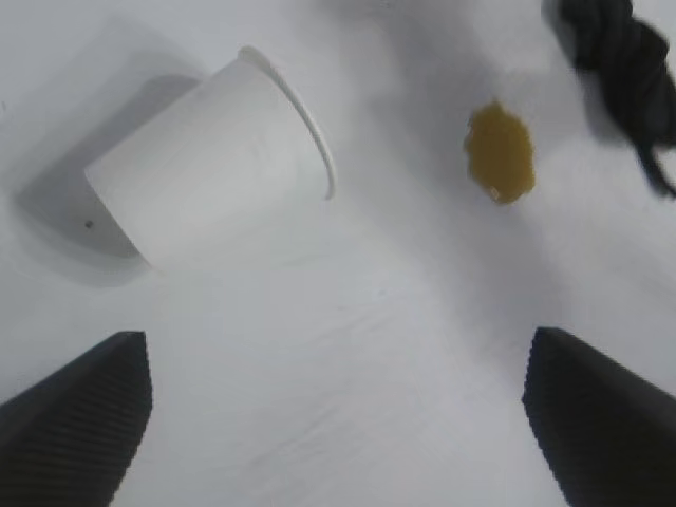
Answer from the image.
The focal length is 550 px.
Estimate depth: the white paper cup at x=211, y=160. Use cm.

18.1 centimeters

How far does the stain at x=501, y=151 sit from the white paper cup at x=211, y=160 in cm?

16.8 centimeters

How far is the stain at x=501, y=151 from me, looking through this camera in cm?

28.9 centimeters

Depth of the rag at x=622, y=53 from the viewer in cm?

29.3 centimeters

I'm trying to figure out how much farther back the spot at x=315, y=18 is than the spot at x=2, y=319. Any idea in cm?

5.7 centimeters

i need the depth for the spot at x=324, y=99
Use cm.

25.9 centimeters

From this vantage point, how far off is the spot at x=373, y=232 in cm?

26.4 centimeters

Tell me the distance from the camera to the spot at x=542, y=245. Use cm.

30.2 centimeters

